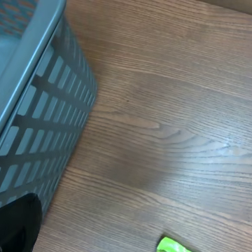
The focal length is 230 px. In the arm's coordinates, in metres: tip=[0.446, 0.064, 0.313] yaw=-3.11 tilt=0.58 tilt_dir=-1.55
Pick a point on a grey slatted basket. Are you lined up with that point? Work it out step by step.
Grey slatted basket: at (3, 112)
Going straight down, the gripper lands at: (155, 166)
Error right in the image ≈ -0.101 m
Error up in the image ≈ 0.048 m
Image right, in the arm's axes = (cos(yaw), sin(yaw)) = (cos(-3.11), sin(-3.11)) = (-1.000, -0.032)
Image up, in the arm's axes = (-sin(yaw), cos(yaw)) = (0.032, -1.000)
Move = error right * image right + error up * image up = -0.101 * (-1.000, -0.032) + 0.048 * (0.032, -1.000) = (0.103, -0.045) m
Goal = tip + move = (0.446, 0.064) + (0.103, -0.045) = (0.549, 0.019) m
Length of the move = sqrt(0.103^2 + (-0.045)^2) = 0.112 m
Lined up (within 0.02 m)? 0.112 >= 0.02, so no
